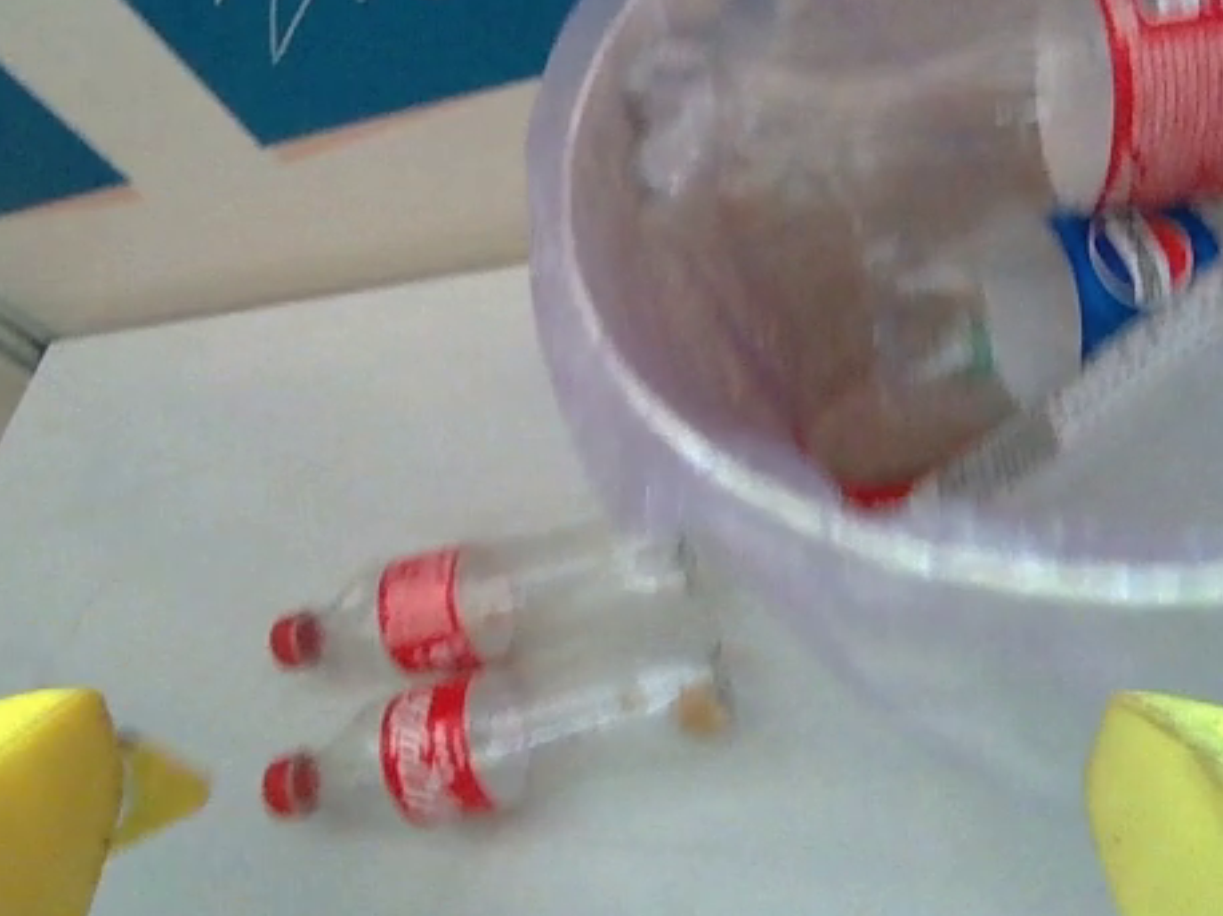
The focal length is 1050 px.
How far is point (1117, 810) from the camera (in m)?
0.090
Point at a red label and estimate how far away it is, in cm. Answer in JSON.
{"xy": [1213, 22], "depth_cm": 23.6}
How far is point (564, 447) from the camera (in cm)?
60.9
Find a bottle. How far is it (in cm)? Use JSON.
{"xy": [441, 610], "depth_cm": 51.1}
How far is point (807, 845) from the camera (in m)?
0.437
